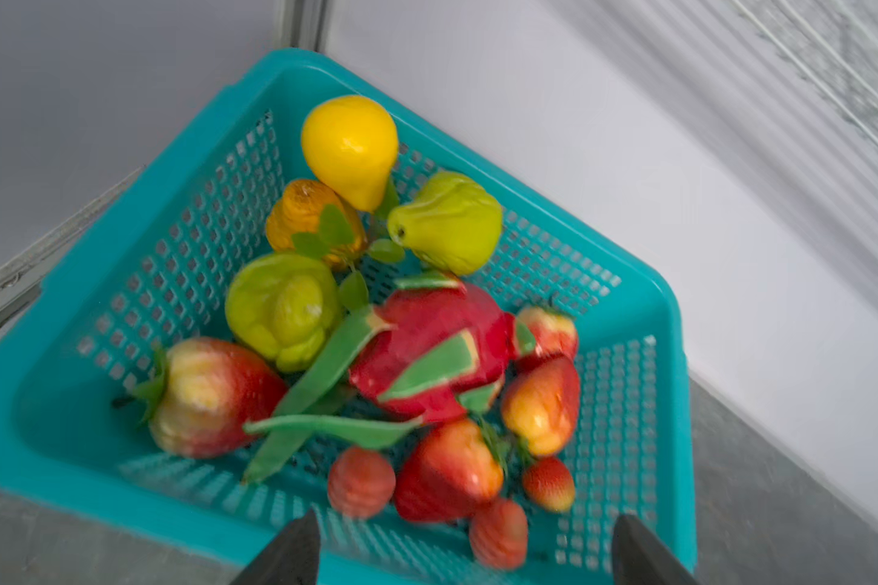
**Splitting the image down the middle and listing items per half, on which half's list, right or left, does the fake fruits appear?
Options: left | right**
left

**With pixel columns counted from the left edge, is the centre column minus the fake fruits's column positive or negative?
Options: positive | negative**
positive

**If the image were rotated by two quarter turns, would the teal basket at pixel (x=678, y=393) sit on the right or left?
Options: left | right**
left

